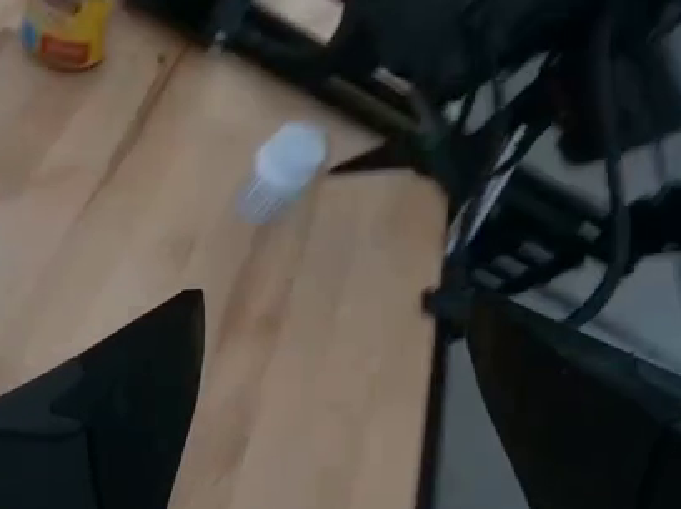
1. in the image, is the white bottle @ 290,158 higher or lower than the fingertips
The white bottle @ 290,158 is higher in the image.
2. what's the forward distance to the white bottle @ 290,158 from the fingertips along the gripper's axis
12.5 inches along the approach axis.
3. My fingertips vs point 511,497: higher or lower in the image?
In the image, the fingertips appear higher than point 511,497.
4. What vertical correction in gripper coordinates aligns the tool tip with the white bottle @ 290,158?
Move 1.6 inches down.
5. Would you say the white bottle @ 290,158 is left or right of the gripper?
Left, I think.
